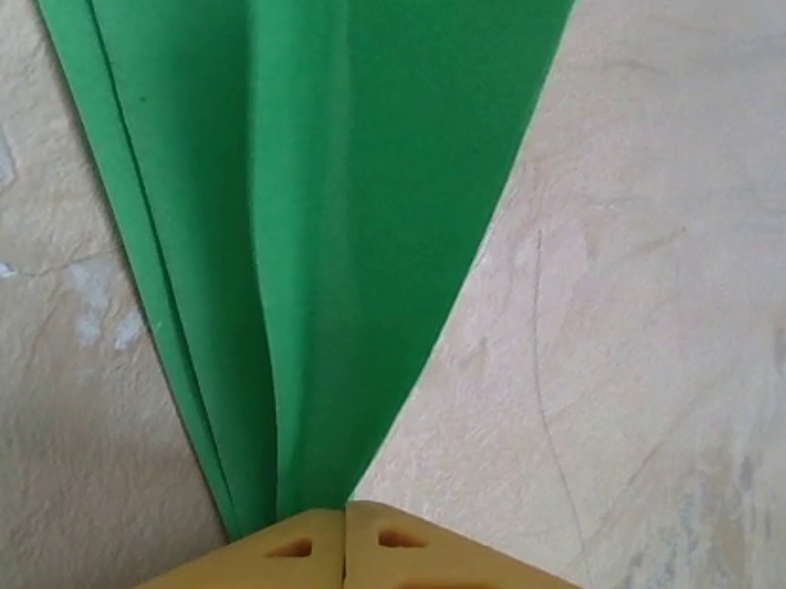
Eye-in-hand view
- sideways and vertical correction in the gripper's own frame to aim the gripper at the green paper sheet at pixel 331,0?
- left by 0.1 centimetres, up by 6.1 centimetres
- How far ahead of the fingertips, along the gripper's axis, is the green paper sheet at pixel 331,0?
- 3.8 centimetres
